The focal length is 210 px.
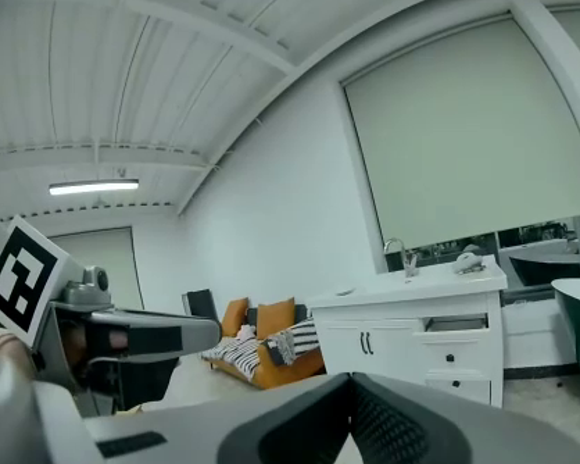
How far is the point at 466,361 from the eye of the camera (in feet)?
1.622

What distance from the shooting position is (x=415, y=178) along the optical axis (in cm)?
135.9

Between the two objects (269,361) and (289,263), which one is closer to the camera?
(269,361)

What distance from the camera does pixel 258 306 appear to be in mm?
2196

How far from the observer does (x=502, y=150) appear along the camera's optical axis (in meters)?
0.896

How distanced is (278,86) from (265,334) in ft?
7.808

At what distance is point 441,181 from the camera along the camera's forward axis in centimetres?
121.4

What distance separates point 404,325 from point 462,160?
46.71 inches

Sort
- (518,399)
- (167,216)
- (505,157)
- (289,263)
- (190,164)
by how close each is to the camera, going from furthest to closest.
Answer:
(167,216) → (190,164) → (289,263) → (505,157) → (518,399)

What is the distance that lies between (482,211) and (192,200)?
177.63 inches

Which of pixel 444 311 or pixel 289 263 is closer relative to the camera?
pixel 444 311

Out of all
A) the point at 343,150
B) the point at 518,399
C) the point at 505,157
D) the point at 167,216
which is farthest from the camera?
the point at 167,216

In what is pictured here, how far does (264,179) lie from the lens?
2388mm

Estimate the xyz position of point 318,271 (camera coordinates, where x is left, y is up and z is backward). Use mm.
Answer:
(-240, -342, -1801)

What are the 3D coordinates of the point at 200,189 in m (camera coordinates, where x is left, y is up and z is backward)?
(1.611, 0.773, -3.873)

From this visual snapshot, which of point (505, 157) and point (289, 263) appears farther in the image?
point (289, 263)

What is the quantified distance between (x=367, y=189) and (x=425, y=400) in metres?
1.706

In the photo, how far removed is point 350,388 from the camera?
87mm

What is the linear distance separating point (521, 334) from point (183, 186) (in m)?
4.843

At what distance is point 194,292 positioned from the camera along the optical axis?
138.85 inches

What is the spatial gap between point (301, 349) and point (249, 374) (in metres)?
0.475

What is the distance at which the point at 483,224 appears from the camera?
0.995 meters

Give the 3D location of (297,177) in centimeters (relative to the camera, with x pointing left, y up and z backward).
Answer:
(-6.1, 51.3, -200.0)
